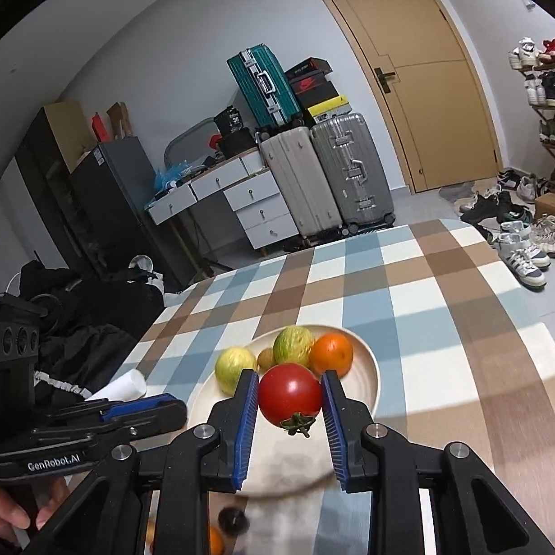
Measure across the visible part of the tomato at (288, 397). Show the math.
Real span ≈ 3.1 cm
Opposite edges: (276, 426), (303, 366)
Span in the image = √((303 − 276)² + (426 − 366)²) = 66 px
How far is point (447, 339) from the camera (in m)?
0.25
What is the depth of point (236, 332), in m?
0.43
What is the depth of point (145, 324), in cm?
79.8
